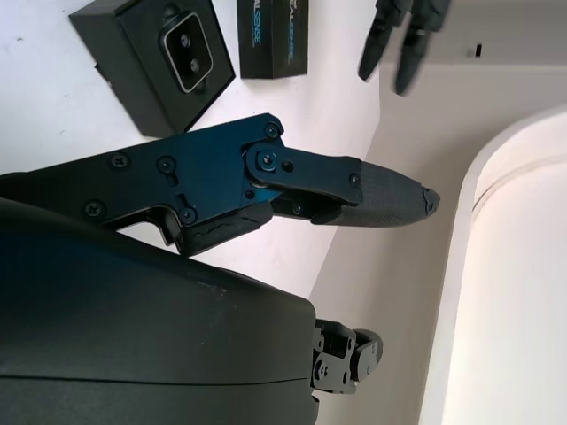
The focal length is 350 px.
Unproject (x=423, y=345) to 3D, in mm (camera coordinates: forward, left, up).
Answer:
(638, -243, -245)

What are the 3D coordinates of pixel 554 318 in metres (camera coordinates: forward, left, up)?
(0.615, -0.469, -0.188)

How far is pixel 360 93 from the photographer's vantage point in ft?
2.543

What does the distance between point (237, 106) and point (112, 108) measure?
154mm

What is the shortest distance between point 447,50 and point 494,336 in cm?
92.5

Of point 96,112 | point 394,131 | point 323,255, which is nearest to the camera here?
point 96,112

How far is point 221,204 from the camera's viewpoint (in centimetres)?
8.5

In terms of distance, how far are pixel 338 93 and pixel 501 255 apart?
0.465 metres

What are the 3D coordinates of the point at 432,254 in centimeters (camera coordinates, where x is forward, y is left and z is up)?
(73.8, -30.1, -8.8)

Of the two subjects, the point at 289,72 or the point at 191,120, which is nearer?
the point at 191,120

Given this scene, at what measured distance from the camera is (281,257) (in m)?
0.552

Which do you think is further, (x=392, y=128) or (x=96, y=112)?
(x=392, y=128)

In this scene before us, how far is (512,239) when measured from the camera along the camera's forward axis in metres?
0.720

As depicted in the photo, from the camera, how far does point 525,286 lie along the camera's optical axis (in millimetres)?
660

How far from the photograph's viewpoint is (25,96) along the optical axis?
0.190 metres

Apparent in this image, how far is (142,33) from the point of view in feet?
0.669

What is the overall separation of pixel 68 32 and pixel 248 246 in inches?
11.54

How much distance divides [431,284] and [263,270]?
0.388m

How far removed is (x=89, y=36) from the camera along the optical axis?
0.204m

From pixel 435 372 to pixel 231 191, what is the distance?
0.553 m

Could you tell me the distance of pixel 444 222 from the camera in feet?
2.539

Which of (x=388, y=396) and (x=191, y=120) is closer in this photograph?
(x=191, y=120)

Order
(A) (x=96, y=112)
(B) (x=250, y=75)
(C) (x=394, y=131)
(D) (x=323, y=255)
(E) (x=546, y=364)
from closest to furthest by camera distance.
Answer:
(A) (x=96, y=112)
(B) (x=250, y=75)
(E) (x=546, y=364)
(D) (x=323, y=255)
(C) (x=394, y=131)
